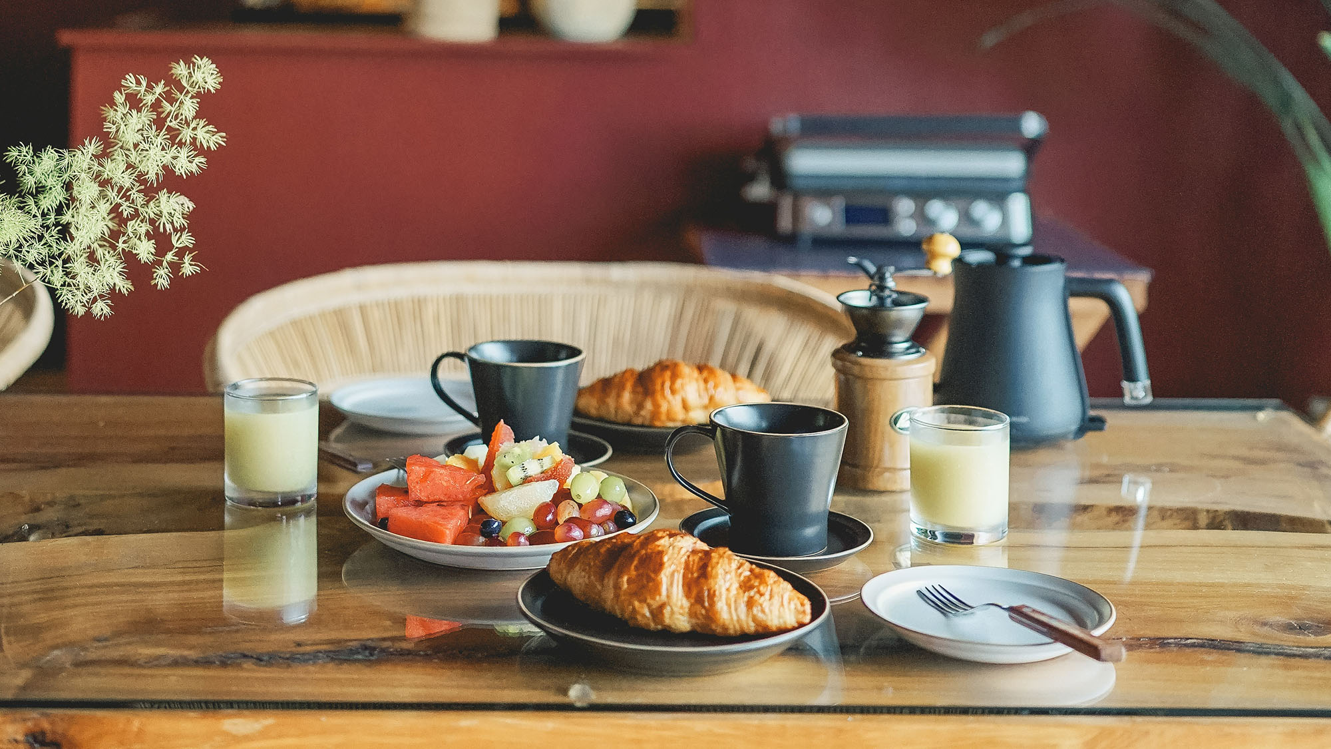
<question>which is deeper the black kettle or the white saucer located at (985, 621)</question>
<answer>the black kettle</answer>
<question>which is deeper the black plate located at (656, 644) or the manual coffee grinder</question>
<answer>the manual coffee grinder</answer>
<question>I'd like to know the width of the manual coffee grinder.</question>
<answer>roughly 0.07m</answer>
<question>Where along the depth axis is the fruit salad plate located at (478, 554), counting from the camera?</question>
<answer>roughly 1.28m</answer>
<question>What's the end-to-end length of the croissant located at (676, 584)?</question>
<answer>roughly 0.15m</answer>
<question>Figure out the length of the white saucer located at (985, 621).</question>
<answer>roughly 0.16m</answer>
